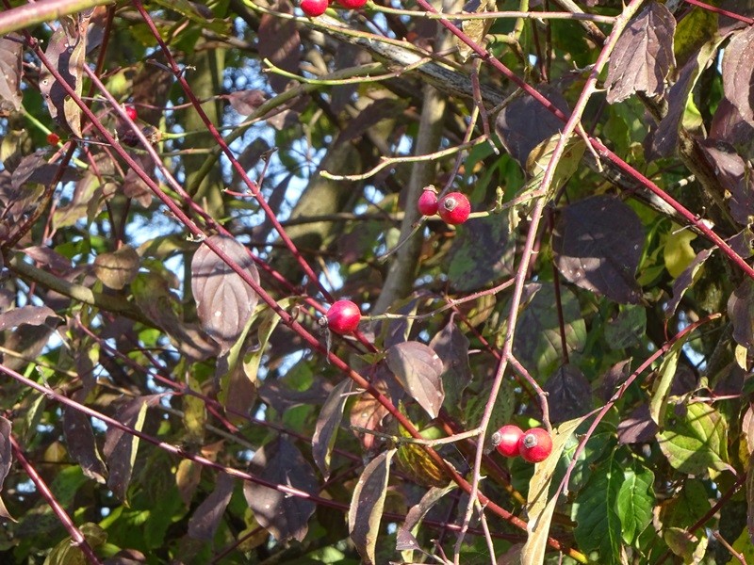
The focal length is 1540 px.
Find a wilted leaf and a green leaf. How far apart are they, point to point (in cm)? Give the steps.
Wilted leaf: at (68, 69), depth ~ 68.6 cm
Green leaf: at (635, 501), depth ~ 71.0 cm
Gap in the image plane ~ 32.3 cm
Depth gap = 71.0 - 68.6 = 2.4 cm
Distance = sqrt(gap in the image plane**2 + depth gap**2) = sqrt(32.3**2 + 2.4**2) = 32.4 cm
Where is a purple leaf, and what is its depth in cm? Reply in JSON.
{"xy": [223, 290], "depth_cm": 69.2}
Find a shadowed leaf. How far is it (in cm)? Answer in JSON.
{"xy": [278, 502], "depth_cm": 75.8}
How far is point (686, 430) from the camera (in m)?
0.720
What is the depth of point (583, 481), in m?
0.721
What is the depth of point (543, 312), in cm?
78.5
